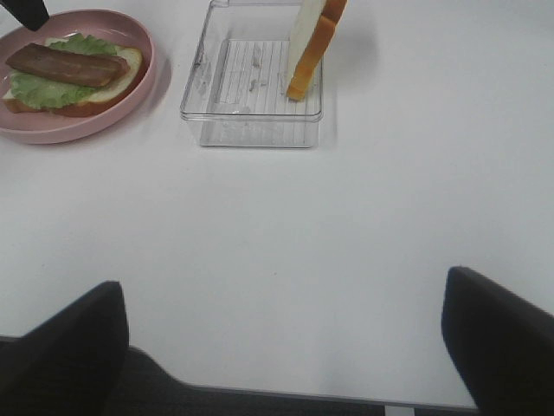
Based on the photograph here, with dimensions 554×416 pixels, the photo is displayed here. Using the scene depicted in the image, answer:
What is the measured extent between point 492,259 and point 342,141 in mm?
166

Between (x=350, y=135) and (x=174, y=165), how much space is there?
173 mm

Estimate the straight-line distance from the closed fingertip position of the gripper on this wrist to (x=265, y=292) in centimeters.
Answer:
22.1

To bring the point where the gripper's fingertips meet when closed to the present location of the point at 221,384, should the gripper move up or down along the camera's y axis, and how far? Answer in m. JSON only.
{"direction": "down", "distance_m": 0.101}

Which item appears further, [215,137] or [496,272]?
[215,137]

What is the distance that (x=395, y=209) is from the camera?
0.371 metres

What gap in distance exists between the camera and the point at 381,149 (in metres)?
0.411

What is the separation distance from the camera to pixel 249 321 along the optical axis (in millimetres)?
324

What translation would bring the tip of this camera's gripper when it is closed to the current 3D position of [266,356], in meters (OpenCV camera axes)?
(-0.008, 0.085, 0.189)

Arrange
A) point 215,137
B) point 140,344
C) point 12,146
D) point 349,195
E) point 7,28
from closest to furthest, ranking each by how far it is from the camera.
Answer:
point 140,344 → point 349,195 → point 215,137 → point 12,146 → point 7,28

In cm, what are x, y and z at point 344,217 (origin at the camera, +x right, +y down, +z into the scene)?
(5.8, 2.2, 37.0)

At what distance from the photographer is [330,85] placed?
467 millimetres

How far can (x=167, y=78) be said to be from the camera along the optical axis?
0.491 meters

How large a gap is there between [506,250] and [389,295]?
0.333 feet

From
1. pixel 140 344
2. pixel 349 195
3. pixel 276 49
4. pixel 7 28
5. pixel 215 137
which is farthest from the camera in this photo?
pixel 7 28

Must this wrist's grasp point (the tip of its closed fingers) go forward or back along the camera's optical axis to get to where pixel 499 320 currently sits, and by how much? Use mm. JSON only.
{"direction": "back", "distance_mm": 27}

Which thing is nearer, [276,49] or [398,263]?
[398,263]

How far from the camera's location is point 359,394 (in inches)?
11.45

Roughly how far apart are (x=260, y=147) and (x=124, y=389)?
23.4 centimetres

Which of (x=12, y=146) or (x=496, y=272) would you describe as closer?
(x=496, y=272)

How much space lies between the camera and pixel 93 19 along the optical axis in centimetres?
52.7

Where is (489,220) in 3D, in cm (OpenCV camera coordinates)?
(17.5, 2.3, 35.9)

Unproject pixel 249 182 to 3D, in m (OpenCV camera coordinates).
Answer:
(-0.025, -0.010, 0.399)

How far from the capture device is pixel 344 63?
0.485 m

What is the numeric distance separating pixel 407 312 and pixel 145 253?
213 mm

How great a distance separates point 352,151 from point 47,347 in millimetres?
354

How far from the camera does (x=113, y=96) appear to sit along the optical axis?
44.5 centimetres
